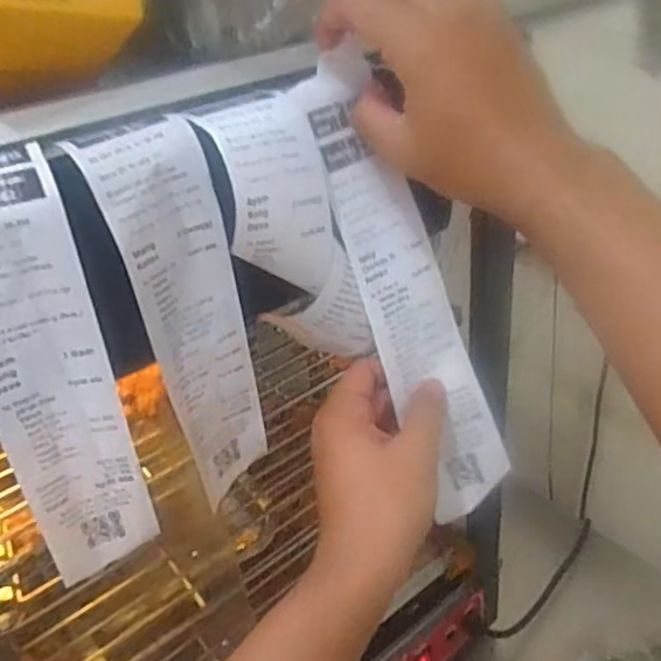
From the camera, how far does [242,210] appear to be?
0.956 feet

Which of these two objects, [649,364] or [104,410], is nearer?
[649,364]

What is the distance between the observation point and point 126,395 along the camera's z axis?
47.7 cm

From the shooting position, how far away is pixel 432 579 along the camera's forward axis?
0.65 metres

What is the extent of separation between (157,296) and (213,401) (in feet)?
0.28

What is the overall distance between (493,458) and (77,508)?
0.23 metres

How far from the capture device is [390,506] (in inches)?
12.51

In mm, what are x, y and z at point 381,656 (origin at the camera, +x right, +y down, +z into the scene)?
(48, 310, 617)

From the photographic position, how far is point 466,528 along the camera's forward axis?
0.65 meters

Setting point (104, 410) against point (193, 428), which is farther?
point (193, 428)

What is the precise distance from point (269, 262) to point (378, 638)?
0.45 meters

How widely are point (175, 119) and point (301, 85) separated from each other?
0.07 m

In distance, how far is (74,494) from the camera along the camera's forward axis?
1.088ft

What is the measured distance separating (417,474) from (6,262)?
0.21m

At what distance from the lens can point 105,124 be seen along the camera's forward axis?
0.29 m

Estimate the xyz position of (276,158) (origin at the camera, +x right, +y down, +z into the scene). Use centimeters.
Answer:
(-2.5, -8.0, 30.2)

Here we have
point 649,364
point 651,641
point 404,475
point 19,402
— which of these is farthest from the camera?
point 651,641

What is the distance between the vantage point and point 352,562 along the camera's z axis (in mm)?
304

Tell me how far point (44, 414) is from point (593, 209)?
25.6cm

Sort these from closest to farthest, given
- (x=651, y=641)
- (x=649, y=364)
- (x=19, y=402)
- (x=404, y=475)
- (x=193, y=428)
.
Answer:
(x=649, y=364) → (x=19, y=402) → (x=404, y=475) → (x=193, y=428) → (x=651, y=641)

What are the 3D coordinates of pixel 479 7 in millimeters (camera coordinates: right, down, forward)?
(64, -140, 281)

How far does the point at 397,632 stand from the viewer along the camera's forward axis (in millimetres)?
625

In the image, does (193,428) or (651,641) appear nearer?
(193,428)
